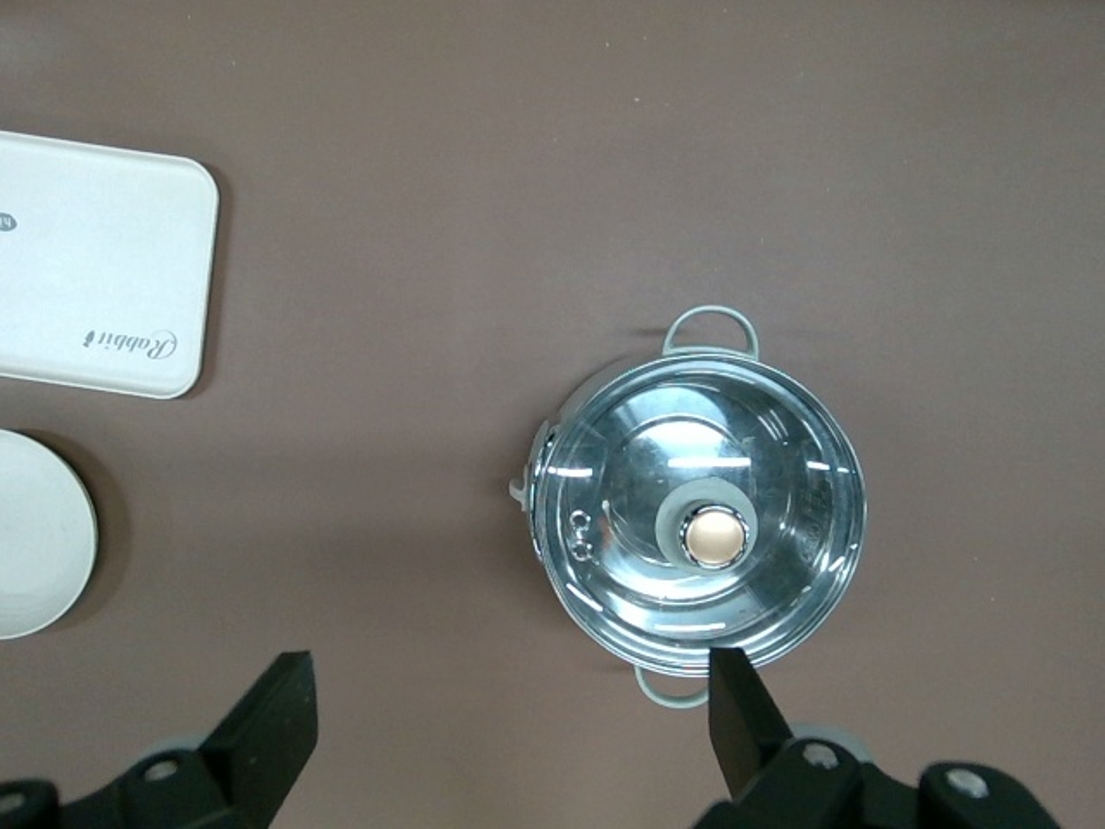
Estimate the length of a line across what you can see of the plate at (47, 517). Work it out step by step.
True span ≈ 16.7 cm
Edge pixels: (48, 449), (48, 626)
Apparent span = 626 - 449 = 177 px
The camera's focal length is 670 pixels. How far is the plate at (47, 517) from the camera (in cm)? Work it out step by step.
Depth = focal length * true span / apparent span = 670 * 16.7 / 177 = 63.2 cm
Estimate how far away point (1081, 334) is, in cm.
60.0
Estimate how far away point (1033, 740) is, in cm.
62.7
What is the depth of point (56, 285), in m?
0.61
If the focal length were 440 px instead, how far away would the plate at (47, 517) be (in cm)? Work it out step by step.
Depth = focal length * true span / apparent span = 440 * 16.7 / 177 = 41.5 cm
